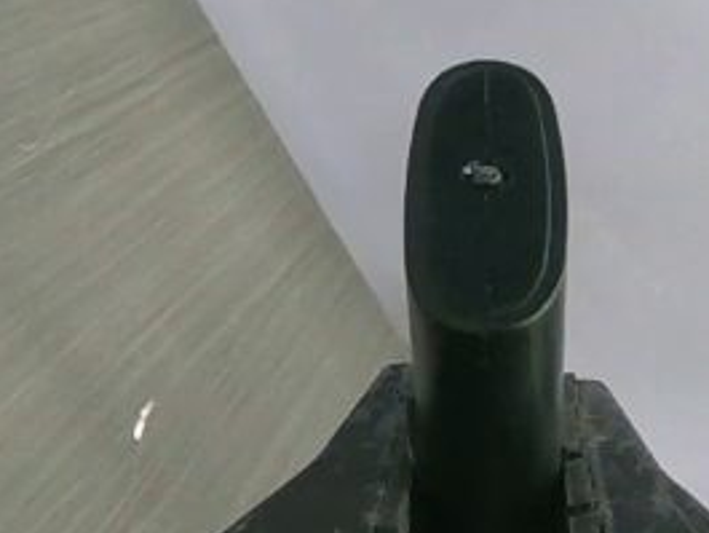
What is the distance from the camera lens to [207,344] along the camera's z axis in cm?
65.1

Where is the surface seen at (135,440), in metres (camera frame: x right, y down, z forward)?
(-0.102, 0.083, 0.574)

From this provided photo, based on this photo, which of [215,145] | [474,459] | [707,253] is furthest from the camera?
[707,253]

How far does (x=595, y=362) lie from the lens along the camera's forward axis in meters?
0.854

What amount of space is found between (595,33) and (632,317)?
211 mm

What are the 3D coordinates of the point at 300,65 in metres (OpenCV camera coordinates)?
(-0.035, -0.142, 0.826)

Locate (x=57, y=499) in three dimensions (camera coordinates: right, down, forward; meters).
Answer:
(-0.125, 0.099, 0.516)

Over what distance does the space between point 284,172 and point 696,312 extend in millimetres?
310

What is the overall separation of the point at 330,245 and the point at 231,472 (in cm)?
23.8

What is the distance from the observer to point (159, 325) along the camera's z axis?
0.625m

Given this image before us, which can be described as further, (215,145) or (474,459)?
(215,145)

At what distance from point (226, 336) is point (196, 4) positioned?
10.03 inches

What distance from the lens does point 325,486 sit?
0.334ft

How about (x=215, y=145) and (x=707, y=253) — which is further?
(x=707, y=253)

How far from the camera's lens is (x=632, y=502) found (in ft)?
0.308

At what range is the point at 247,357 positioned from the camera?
0.677 metres

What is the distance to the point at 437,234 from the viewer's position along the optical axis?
0.101m

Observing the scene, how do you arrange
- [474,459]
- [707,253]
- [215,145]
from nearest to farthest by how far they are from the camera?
[474,459]
[215,145]
[707,253]

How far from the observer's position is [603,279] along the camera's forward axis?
2.716 ft

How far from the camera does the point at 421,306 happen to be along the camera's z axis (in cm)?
9.7

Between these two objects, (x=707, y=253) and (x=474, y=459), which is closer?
(x=474, y=459)

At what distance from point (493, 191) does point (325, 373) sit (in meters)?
0.644

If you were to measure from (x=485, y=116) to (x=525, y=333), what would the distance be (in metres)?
0.025
